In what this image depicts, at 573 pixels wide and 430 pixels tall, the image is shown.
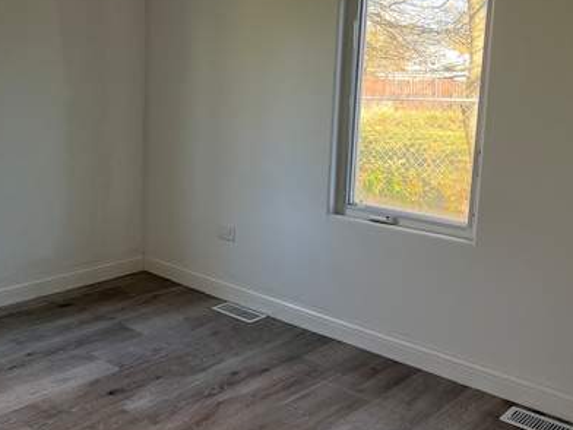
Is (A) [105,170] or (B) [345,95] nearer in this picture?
(B) [345,95]

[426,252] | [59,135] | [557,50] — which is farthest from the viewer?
[59,135]

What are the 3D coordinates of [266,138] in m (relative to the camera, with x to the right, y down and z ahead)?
(-0.12, -0.47, 3.96)

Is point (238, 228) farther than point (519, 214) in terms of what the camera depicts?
Yes

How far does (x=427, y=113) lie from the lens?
3.40m

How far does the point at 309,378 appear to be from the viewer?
3354mm

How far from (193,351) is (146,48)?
2.21 meters

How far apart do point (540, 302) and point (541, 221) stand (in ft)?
1.21

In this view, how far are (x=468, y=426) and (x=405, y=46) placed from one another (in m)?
1.86

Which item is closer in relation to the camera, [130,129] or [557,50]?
[557,50]

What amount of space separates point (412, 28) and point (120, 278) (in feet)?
8.70

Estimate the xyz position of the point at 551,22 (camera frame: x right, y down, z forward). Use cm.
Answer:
(115, -84, 290)

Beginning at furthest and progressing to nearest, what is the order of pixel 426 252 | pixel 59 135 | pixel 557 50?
pixel 59 135 > pixel 426 252 > pixel 557 50

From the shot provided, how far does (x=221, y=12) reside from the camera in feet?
13.3

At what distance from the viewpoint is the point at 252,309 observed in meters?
4.19

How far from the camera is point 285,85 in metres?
3.80

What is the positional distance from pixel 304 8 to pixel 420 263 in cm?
156

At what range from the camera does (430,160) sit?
3.43m

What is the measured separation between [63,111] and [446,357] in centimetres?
271

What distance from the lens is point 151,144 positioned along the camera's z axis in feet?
15.1

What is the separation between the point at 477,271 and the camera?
3.28 m

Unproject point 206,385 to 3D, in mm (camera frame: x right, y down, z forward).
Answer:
(-393, 826, 3188)

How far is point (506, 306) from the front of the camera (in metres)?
3.21
